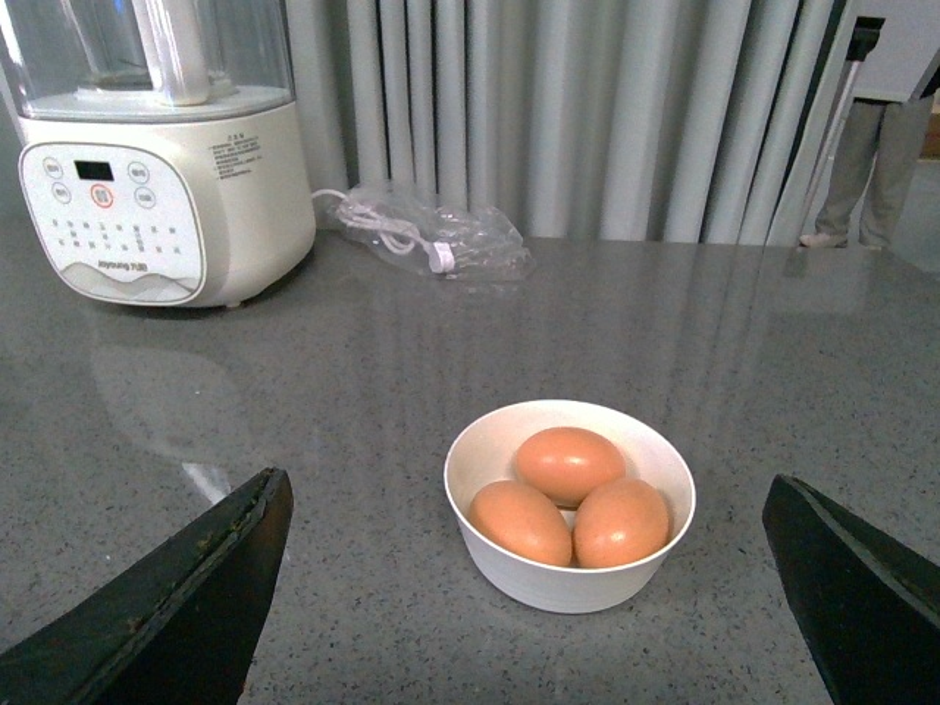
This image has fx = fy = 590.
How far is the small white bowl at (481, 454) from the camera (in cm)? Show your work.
True size ≈ 11.3 cm
Opposite edges: (470, 426), (655, 571)
Size in the image = √((655 - 470)² + (571 - 426)²) = 235 px
Depth = focal length × true size / size in the image = 590 × 11.3 / 235 = 28.4 cm
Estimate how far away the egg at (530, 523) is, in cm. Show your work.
True size ≈ 5.0 cm
Opposite edges: (474, 496), (572, 544)
Size in the image = √((572 - 474)² + (544 - 496)²) = 109 px
Depth = focal length × true size / size in the image = 590 × 5.0 / 109 = 27.1 cm
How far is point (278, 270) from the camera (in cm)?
54.1
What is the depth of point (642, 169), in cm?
67.2
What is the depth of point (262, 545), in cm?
8.8
